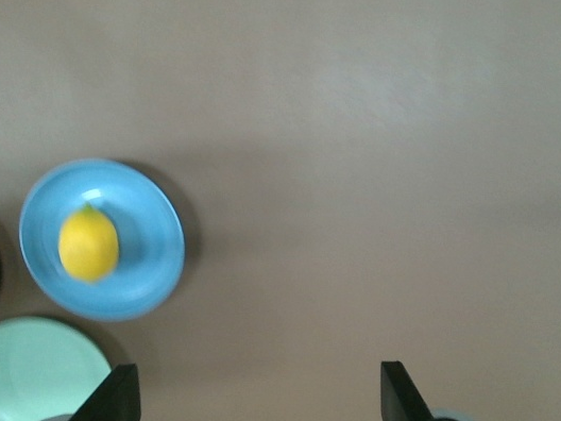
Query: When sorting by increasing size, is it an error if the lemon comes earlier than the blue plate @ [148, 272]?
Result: no
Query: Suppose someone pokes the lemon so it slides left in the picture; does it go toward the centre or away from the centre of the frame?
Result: away from the centre
